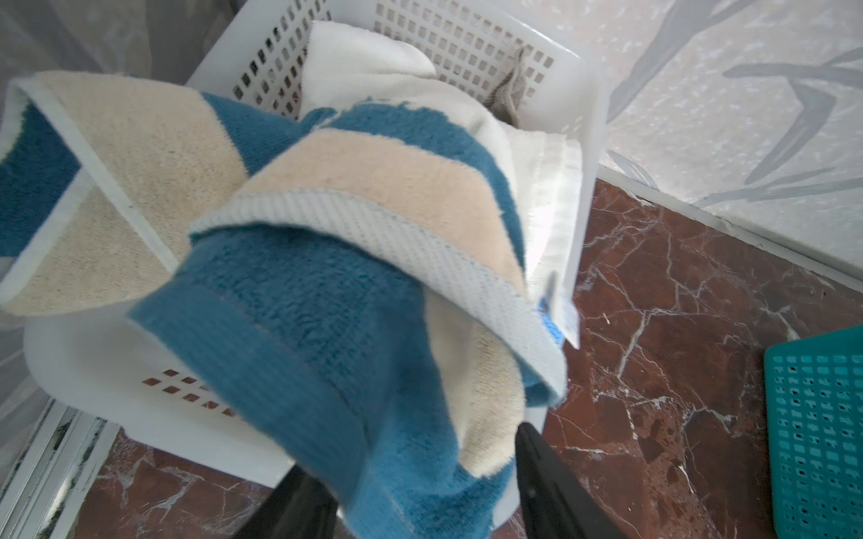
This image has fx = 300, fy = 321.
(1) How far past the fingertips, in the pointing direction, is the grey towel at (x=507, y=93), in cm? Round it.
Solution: Still 23 cm.
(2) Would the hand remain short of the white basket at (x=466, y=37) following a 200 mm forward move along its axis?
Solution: yep
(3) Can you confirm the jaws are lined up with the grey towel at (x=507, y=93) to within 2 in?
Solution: nope
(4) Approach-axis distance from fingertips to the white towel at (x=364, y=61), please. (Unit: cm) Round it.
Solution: I'd say 23 cm.
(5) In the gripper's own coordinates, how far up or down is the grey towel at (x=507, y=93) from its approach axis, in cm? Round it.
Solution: The gripper's vertical error to the grey towel at (x=507, y=93), expressed in its own frame, is 10 cm up.
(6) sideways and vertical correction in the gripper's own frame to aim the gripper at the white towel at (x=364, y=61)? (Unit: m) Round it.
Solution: The alignment correction needed for the white towel at (x=364, y=61) in gripper coordinates is 0.05 m to the left and 0.12 m up.
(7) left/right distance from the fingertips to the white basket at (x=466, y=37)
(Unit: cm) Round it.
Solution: 4 cm to the right to line up with the white basket at (x=466, y=37).
